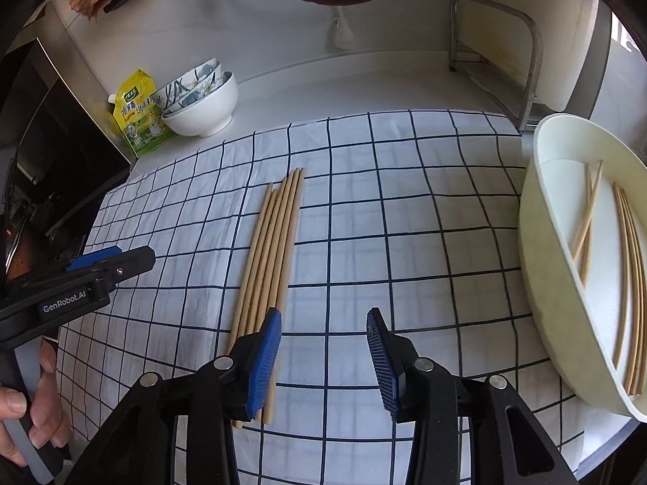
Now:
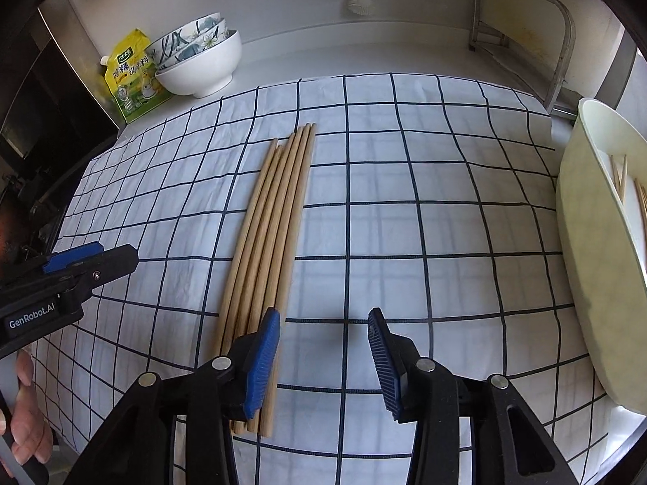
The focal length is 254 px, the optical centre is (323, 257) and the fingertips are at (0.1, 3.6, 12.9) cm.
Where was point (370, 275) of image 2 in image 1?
[346, 298]
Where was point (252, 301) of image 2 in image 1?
[256, 319]
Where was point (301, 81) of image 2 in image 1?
[291, 126]
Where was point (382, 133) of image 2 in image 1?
[360, 173]
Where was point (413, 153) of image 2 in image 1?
[385, 190]
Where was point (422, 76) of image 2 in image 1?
[397, 114]
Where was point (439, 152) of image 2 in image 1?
[408, 187]
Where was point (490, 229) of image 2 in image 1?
[449, 253]
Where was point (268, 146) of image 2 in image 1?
[265, 190]
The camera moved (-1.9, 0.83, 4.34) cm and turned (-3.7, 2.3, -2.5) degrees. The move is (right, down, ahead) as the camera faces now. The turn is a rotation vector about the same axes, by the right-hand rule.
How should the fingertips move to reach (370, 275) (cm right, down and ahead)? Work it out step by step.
In image 1: (346, 298)
Lens distortion: small
Without the rotation = (346, 298) rotated by (3.7, -2.3, 2.5) degrees = (334, 282)
Parallax in x = 334 - 370 = -36 px
Pixels from centre = 334 - 323 = 11 px
Depth = (focal length * move right - pixels from centre * move ahead) / parallax = (254 * (-1.9) - 11 * 4.34) / (-36) = (-482.6 - 47.74) / (-36) = -530.34 / (-36) = 14.7 cm
Right of the camera = (x - centre x) * depth / focal length = (370 - 323) * 14.7 / 254 = 2.7 cm
Down from the camera = (y - centre y) * depth / focal length = (275 - 257) * 14.7 / 254 = 1.0 cm
From the fingertips = (right, down, depth) - fingertips = (2.7, 1.0, 14.7) - (0.1, 3.6, 12.9) = (2.6, -2.6, 1.8) cm
Would the fingertips close on that exact spot? no
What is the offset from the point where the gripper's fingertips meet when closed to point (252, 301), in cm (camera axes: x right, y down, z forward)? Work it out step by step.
In image 1: (256, 319)
Lens distortion: small
Without the rotation = (256, 319) rotated by (3.7, -2.3, 2.5) degrees = (244, 299)
Parallax in x = 244 - 252 = -8 px, too small to triangulate
Estimated depth ~ 14.7 cm
Right of the camera ~ -4.3 cm
Down from the camera ~ 2.6 cm
From the fingertips = (right, down, depth) - fingertips = (-4.3, 2.6, 14.7) - (0.1, 3.6, 12.9) = (-4.4, -1.0, 1.8) cm
Would the fingertips close on that exact spot? no
